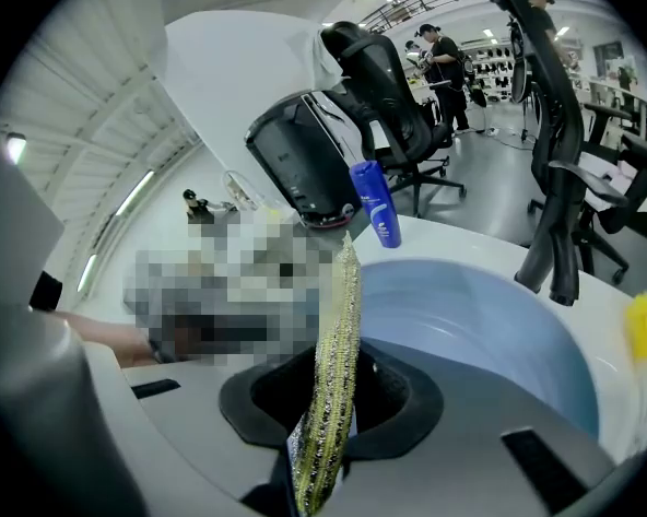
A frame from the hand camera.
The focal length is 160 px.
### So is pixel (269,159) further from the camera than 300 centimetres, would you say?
no

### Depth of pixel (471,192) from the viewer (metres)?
about 0.857 metres

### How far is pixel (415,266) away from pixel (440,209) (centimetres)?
about 95.5 centimetres

